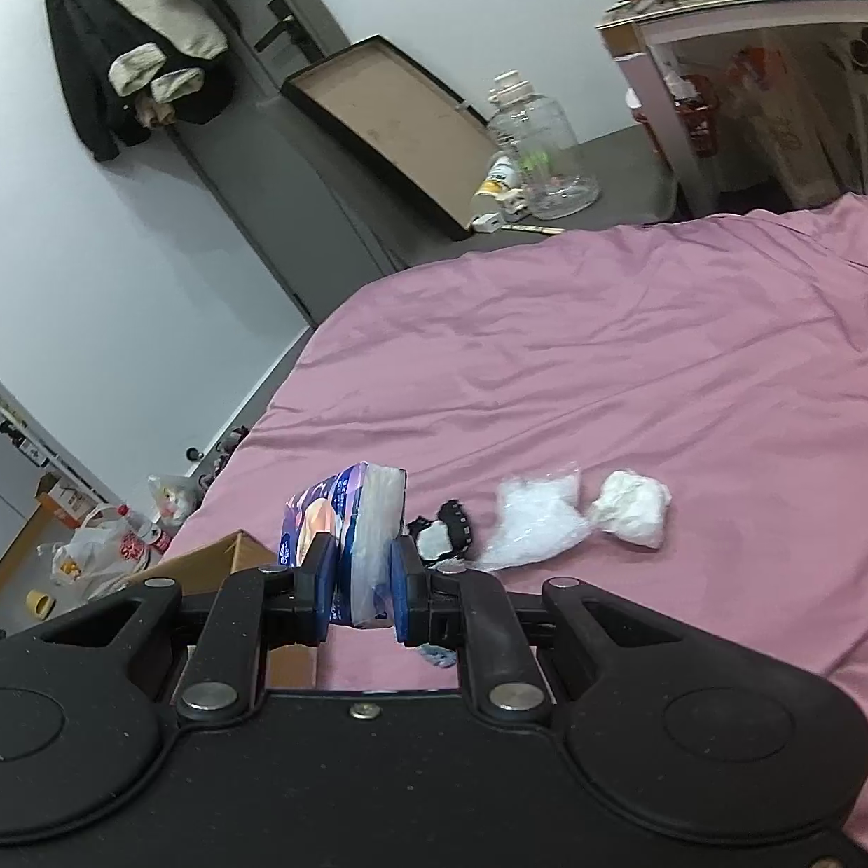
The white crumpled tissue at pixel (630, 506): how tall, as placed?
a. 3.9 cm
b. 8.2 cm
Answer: a.
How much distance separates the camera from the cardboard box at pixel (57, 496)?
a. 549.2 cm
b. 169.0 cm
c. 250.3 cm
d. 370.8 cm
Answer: b.
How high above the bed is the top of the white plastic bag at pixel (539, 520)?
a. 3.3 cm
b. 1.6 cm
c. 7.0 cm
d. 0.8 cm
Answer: a.
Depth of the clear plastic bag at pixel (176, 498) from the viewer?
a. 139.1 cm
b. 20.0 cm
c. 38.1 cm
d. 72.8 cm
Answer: a.
